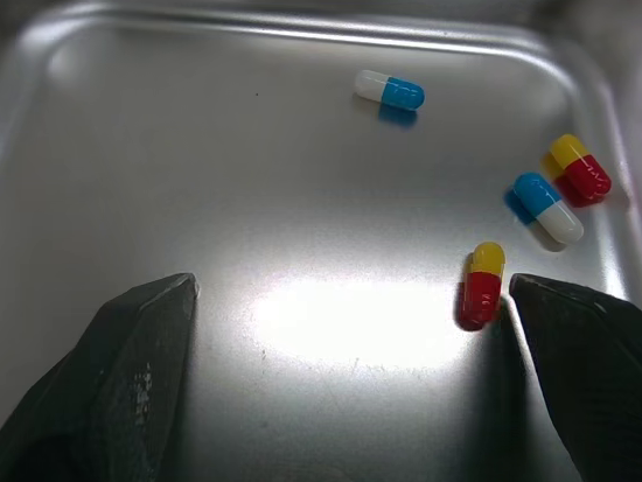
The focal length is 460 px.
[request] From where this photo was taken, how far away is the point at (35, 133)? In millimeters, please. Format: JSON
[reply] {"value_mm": 121}
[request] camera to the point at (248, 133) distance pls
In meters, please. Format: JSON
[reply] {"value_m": 0.123}
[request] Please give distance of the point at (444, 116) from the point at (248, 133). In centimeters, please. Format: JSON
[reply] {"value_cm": 5.5}
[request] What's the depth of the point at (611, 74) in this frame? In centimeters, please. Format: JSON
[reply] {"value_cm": 12.7}
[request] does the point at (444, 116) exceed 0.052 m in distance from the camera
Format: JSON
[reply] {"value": true}
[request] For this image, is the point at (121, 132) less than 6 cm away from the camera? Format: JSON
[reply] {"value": false}
